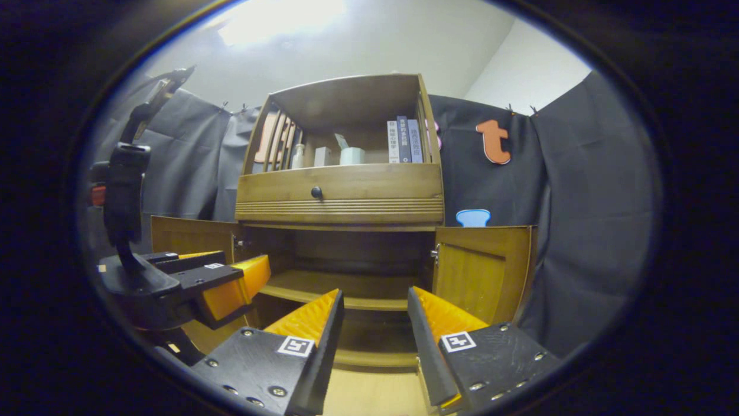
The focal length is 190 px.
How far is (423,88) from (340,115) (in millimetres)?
437

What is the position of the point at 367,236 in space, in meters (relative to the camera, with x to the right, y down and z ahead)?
(-0.010, 0.138, 0.795)

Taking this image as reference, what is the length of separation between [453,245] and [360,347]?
570 millimetres

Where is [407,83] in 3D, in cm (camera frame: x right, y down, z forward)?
(14.5, -55.6, 58.3)

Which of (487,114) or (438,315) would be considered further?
(487,114)

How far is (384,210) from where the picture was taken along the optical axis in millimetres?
408

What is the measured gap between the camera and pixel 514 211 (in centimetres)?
74.8

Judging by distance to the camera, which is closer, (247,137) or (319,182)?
(319,182)

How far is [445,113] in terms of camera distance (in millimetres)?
982

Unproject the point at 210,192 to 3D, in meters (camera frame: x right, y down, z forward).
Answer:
(-0.879, -0.104, 0.771)

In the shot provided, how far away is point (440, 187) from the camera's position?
0.40 m

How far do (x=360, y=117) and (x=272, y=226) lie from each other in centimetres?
70.2

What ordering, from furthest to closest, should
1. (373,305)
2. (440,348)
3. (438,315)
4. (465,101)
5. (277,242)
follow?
(465,101) > (277,242) > (373,305) > (438,315) > (440,348)

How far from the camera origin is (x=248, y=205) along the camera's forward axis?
1.555 feet

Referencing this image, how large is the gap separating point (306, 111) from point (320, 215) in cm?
68.4

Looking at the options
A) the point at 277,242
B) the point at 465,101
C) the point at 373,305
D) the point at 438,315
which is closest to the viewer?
the point at 438,315

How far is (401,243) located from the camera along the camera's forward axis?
0.77 metres

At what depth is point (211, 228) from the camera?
37.8 cm

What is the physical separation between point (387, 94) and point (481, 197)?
687mm

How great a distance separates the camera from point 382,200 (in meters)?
0.41

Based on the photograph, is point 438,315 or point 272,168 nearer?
point 438,315

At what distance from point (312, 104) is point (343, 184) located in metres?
0.60

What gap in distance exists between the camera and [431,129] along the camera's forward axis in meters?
0.49
